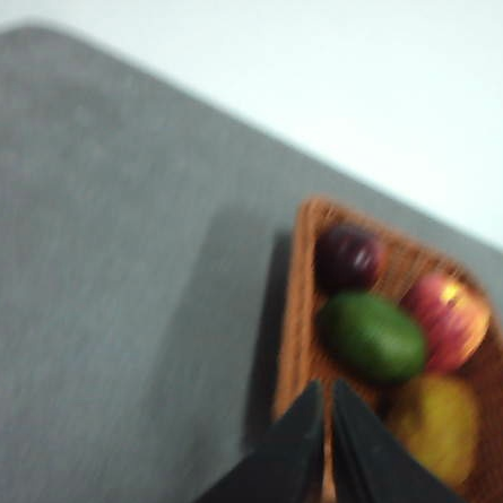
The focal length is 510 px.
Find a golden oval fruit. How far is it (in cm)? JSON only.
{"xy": [435, 425], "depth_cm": 29.8}
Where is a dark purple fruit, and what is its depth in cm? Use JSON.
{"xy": [348, 258], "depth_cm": 41.1}
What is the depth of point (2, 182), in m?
0.37
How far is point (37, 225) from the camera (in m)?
0.35
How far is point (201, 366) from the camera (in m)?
0.32
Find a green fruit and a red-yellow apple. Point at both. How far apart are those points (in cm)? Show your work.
Green fruit: at (372, 337), depth ~ 34.7 cm
Red-yellow apple: at (447, 320), depth ~ 38.4 cm
Difference in the image plane ~ 5.9 cm
Depth difference = 38.4 - 34.7 = 3.7 cm
Total distance = sqrt(difference in the image plane**2 + depth difference**2) = sqrt(5.9**2 + 3.7**2) = 7.0 cm
